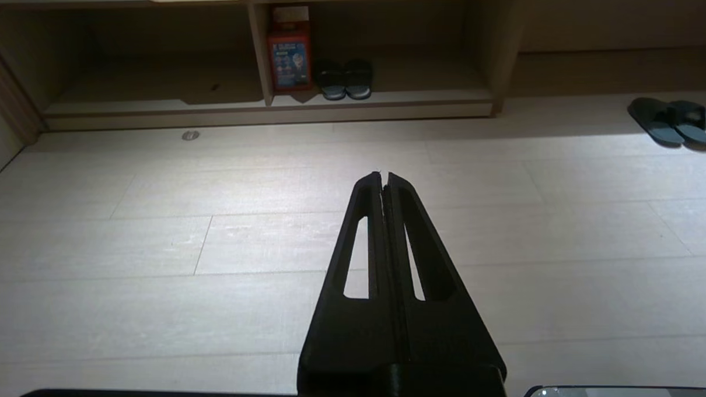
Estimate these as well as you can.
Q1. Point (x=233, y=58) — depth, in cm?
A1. 158

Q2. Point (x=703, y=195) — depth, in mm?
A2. 1079

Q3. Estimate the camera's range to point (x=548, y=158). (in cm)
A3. 120

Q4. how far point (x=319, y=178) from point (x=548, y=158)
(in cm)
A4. 72

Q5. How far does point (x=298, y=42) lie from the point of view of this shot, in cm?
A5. 128

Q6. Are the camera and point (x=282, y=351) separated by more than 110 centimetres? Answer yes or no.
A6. No

